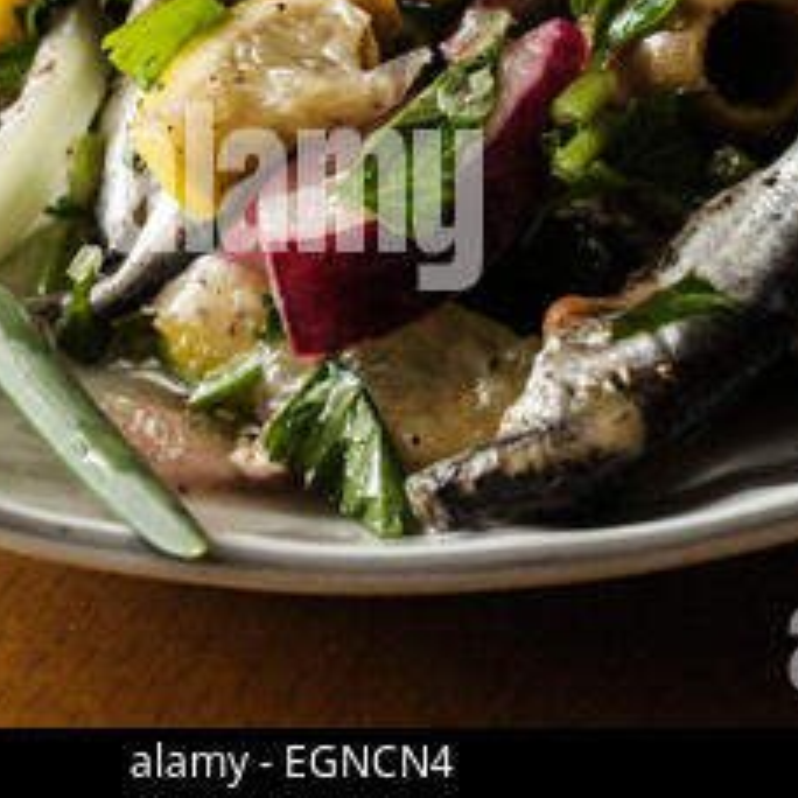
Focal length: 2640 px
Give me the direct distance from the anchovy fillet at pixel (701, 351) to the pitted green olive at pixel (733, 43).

51 millimetres

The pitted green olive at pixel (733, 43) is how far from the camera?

297 millimetres

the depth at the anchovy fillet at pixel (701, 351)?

260 millimetres

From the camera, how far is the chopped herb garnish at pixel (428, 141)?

275 millimetres

